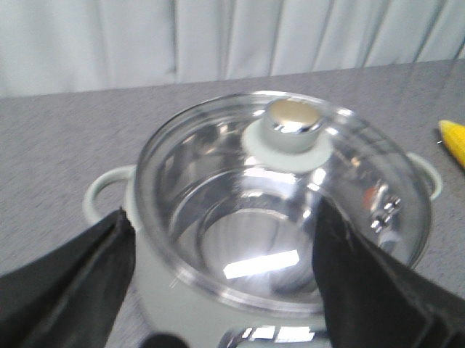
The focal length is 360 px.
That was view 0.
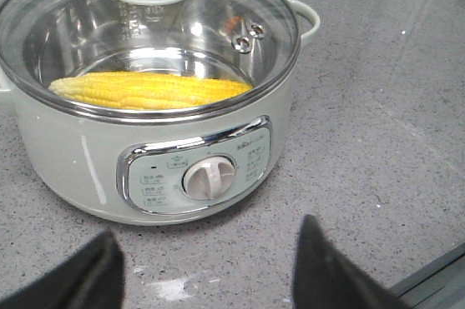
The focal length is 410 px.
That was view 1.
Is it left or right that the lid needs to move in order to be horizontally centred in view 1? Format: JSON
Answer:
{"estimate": "right"}
